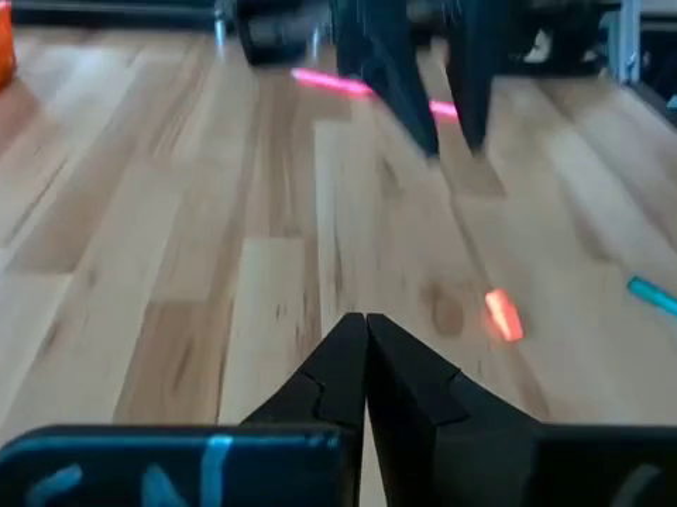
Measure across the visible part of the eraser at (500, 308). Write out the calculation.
Real size ~ 2.8 cm
Endpoints: (492, 291), (517, 340)
Size in pixels = sqrt((517 - 492)**2 + (340 - 291)**2) = 55 px
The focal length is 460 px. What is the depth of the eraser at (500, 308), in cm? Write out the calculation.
Distance from the camera = focal length * real size / size in pixels = 460 * 2.8 / 55 = 23.4 cm
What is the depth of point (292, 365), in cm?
21.4
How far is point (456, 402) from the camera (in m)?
0.06
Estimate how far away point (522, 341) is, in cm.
22.9
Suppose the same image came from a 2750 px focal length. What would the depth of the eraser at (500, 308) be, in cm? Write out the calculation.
Distance from the camera = focal length * real size / size in pixels = 2750 * 2.8 / 55 = 140.0 cm
